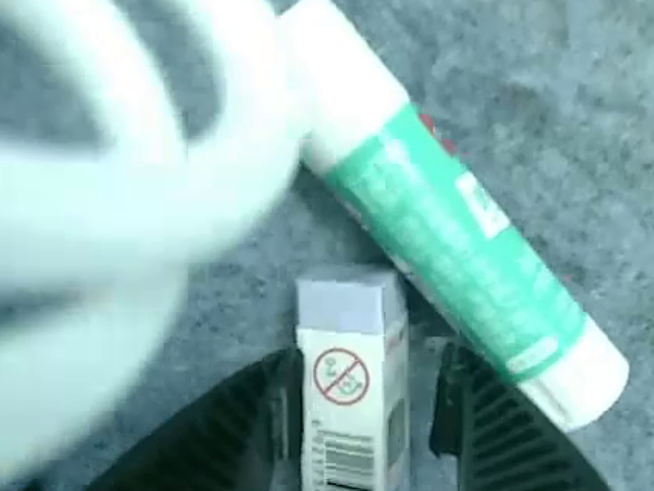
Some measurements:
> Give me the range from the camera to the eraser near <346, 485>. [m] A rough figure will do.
Around 0.12 m
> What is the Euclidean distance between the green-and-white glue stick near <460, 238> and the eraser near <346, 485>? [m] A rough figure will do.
Around 0.05 m
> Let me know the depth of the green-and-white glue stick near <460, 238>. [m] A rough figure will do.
Around 0.11 m
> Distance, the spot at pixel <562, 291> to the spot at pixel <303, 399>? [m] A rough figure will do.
Around 0.05 m
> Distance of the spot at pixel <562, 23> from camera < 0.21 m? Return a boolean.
True
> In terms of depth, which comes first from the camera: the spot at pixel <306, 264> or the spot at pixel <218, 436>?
The spot at pixel <218, 436>
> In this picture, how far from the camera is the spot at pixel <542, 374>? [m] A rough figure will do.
Around 0.11 m
